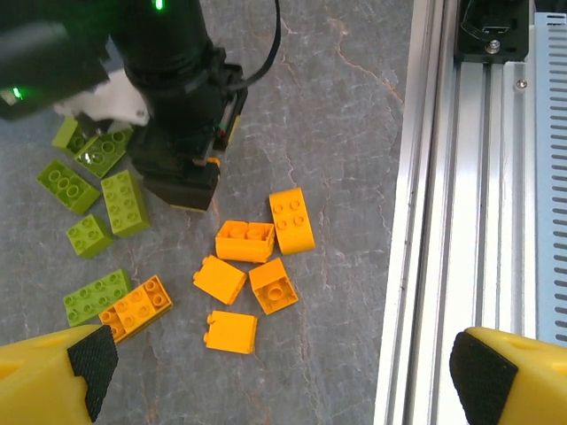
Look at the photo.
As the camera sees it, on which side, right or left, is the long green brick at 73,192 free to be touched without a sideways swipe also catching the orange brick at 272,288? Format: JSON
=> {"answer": "left"}
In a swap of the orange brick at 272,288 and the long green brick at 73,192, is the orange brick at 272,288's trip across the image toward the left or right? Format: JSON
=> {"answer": "left"}
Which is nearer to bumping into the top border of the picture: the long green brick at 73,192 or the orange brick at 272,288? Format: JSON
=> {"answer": "the long green brick"}
